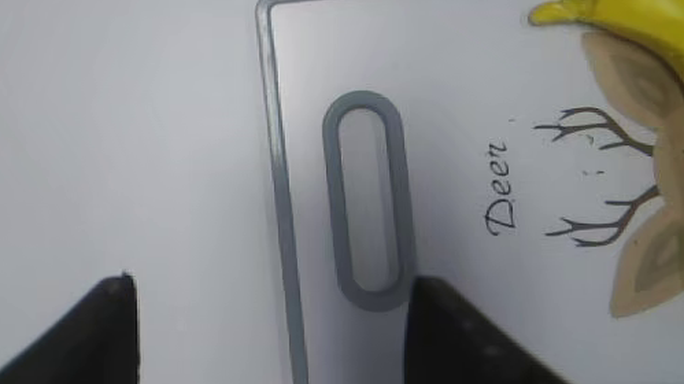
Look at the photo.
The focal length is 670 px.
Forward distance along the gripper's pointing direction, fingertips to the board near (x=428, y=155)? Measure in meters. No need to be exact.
0.22 meters.
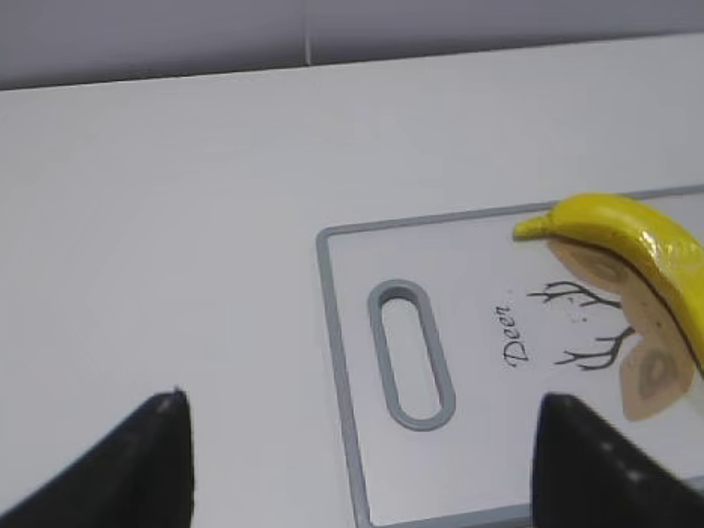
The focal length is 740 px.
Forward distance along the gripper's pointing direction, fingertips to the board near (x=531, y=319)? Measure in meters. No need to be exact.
0.33 meters.
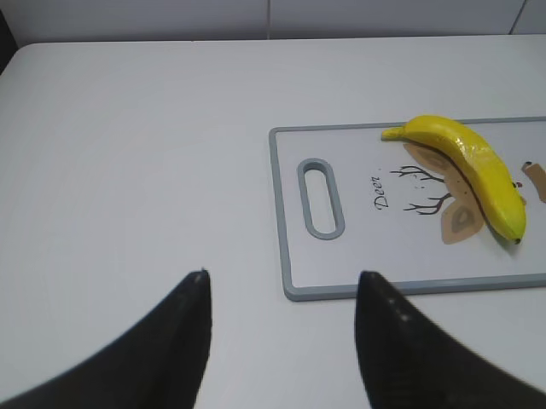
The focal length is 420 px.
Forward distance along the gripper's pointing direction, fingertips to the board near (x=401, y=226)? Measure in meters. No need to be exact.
0.29 meters.
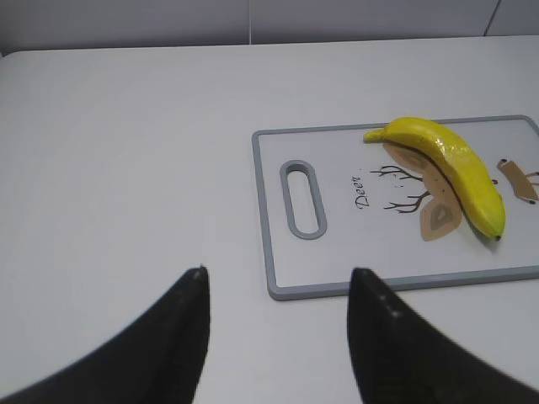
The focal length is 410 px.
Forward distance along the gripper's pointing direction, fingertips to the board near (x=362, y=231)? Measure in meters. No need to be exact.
0.28 meters.
